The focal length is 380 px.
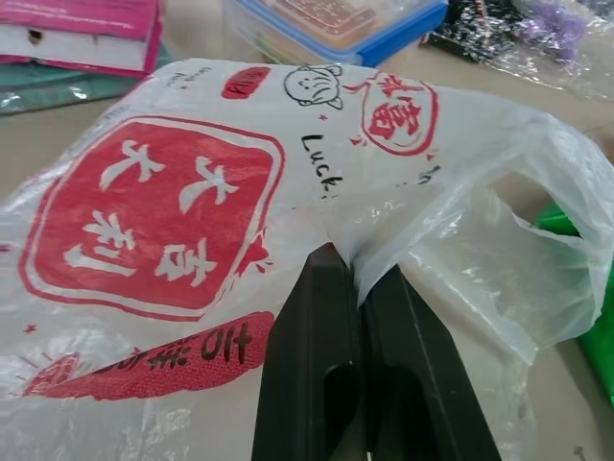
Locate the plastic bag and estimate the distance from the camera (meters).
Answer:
[192,192], 0.138 meters

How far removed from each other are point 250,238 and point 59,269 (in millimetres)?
75

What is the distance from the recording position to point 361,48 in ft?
0.938

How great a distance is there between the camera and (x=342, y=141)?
0.426 feet

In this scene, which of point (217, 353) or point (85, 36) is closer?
point (217, 353)

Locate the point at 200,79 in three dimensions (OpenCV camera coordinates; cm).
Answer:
(-4.8, -6.9, 17.1)

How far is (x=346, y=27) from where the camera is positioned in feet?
0.983

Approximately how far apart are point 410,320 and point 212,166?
0.100 metres

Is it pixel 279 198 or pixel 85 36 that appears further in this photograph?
pixel 85 36

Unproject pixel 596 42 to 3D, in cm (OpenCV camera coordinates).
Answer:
(39.7, -25.9, 51.1)

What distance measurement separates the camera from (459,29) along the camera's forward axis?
427 mm

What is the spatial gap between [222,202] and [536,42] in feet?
1.669

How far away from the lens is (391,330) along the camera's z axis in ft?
0.208

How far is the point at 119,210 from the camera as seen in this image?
0.141 metres

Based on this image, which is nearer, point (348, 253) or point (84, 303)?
point (348, 253)

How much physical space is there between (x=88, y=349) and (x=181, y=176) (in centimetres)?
7.0

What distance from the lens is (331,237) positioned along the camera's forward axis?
89 mm

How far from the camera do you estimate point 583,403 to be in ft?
0.721
